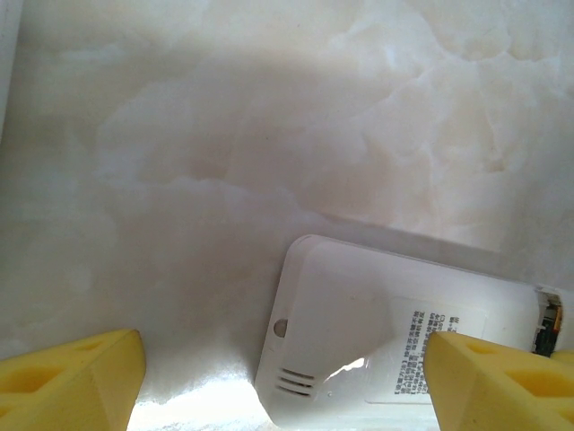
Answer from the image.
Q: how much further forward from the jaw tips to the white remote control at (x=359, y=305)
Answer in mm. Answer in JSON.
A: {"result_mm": 8}
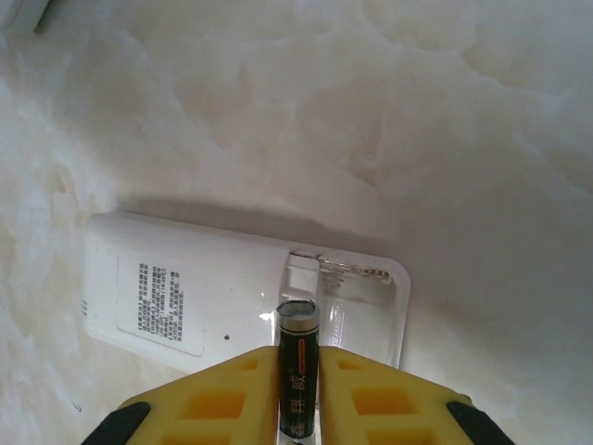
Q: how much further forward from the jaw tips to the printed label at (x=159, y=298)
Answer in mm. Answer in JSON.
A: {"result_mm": 38}
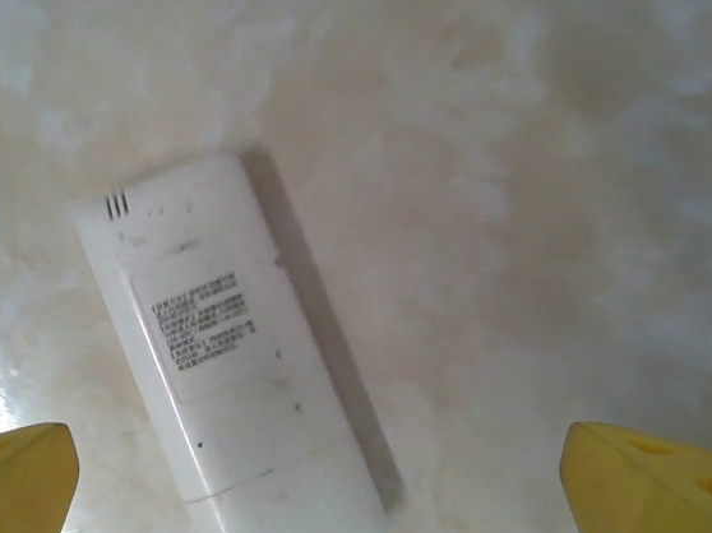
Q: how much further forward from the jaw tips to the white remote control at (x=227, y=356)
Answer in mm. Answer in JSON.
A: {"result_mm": 50}
